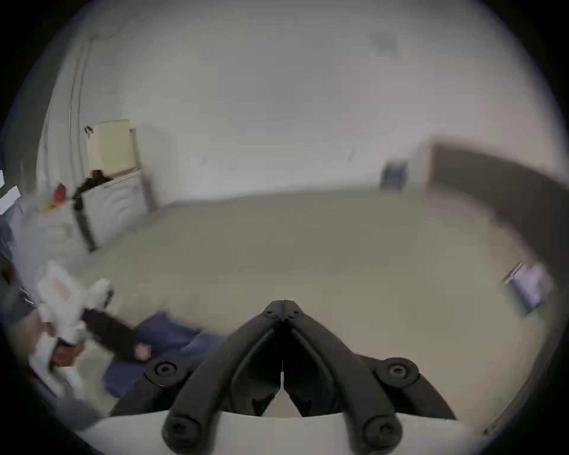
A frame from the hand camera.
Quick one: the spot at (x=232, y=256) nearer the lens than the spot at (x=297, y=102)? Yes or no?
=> Yes.
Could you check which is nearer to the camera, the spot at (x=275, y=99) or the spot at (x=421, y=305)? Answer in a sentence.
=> The nearer to the camera, of the spot at (x=275, y=99) and the spot at (x=421, y=305), is the spot at (x=421, y=305).
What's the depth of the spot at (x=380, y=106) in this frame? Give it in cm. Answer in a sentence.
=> From the lens, the spot at (x=380, y=106) is about 78.0 cm away.
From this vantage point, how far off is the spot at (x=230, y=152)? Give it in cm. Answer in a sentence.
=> The depth of the spot at (x=230, y=152) is 98.1 cm.
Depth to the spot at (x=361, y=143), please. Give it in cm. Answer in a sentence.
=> The distance between the camera and the spot at (x=361, y=143) comes out to 90.5 cm.
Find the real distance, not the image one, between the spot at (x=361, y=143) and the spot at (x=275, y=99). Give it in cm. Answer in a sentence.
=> The distance separating the spot at (x=361, y=143) and the spot at (x=275, y=99) is roughly 59.6 cm.
